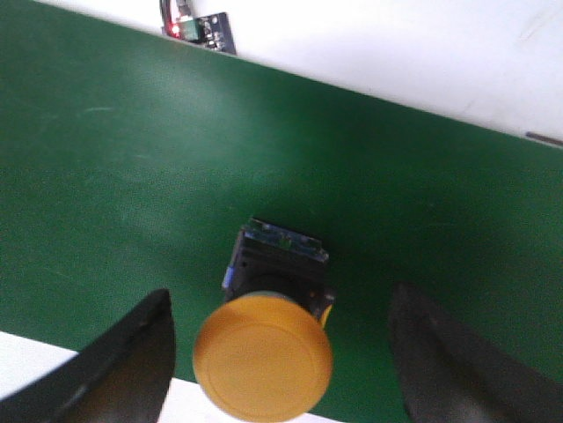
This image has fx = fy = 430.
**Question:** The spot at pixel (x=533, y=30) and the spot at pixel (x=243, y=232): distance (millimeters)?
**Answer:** 181mm

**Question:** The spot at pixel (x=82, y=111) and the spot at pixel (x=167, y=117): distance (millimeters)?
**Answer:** 35mm

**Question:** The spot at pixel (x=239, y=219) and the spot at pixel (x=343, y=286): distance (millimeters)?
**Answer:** 54mm

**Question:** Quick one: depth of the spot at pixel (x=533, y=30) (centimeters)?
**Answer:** 22.1cm

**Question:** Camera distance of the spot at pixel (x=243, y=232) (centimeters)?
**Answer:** 17.4cm

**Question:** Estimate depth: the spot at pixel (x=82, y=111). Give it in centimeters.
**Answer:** 17.6cm

